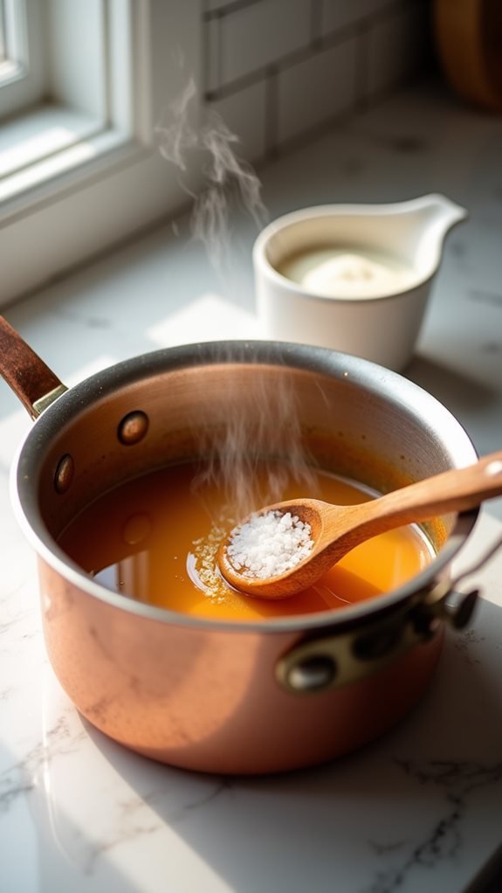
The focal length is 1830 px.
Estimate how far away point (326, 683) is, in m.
0.665
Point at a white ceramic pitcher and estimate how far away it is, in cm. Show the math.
Pixel: (342, 312)
Edge pixels: (258, 314), (465, 215)
Apparent span = √((465 - 258)² + (314 - 215)²) = 229 px
Physical span ≈ 11.5 cm
Distance from the camera = focal length × physical span / apparent span = 1830 × 11.5 / 229 = 91.9 cm
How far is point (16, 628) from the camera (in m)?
0.785
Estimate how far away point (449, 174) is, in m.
1.138
